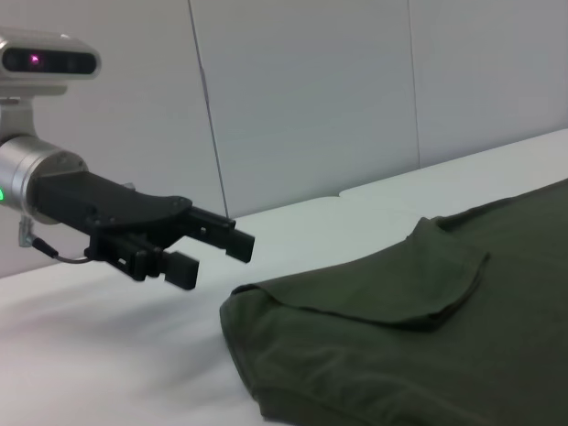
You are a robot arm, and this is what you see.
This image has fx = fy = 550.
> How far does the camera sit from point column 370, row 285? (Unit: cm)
51.3
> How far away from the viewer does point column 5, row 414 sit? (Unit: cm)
40.5
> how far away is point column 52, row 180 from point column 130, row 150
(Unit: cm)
33.7
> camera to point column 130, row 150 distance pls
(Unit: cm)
77.5
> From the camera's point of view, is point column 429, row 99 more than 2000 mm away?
nope
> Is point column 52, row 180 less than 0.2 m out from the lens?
nope
